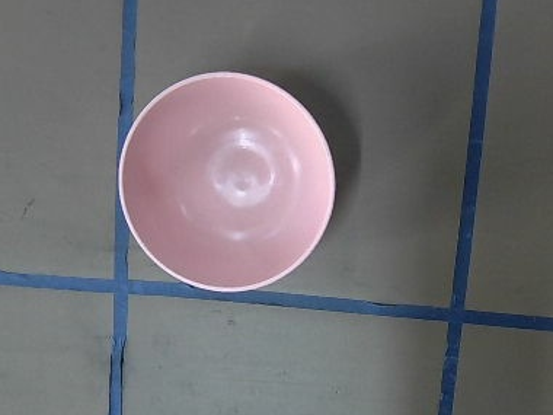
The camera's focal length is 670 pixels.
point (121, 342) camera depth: 49.6 cm.
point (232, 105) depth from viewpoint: 44.3 cm.
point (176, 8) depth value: 46.8 cm.
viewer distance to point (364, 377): 47.3 cm.
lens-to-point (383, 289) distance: 46.6 cm.
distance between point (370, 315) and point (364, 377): 4.6 cm.
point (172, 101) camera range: 42.6 cm.
